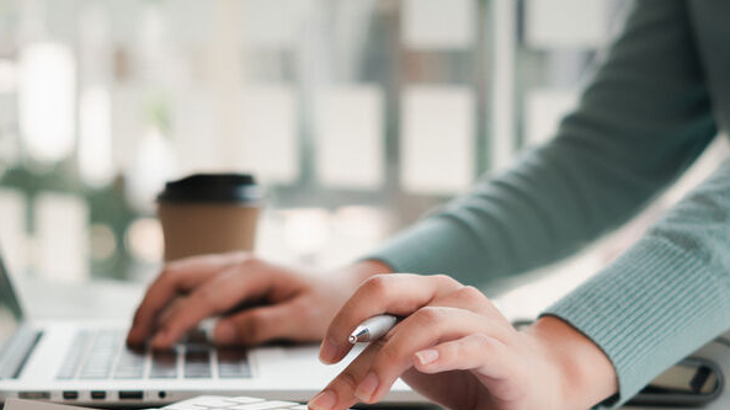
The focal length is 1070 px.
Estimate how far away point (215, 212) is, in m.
1.114
